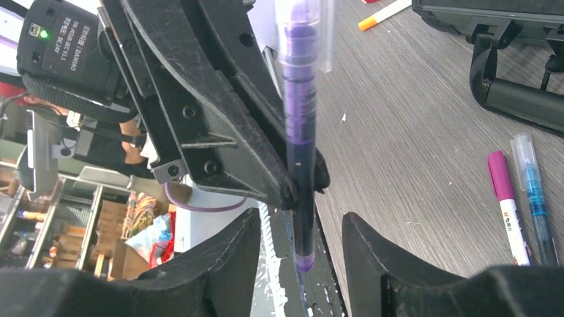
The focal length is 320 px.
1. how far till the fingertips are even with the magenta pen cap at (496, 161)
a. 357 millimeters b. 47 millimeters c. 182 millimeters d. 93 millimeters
d
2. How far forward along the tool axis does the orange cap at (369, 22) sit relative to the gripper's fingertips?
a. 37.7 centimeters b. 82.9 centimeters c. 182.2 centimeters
a
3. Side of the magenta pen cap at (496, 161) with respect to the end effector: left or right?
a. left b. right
b
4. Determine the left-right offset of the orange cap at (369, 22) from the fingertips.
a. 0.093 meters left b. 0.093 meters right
b
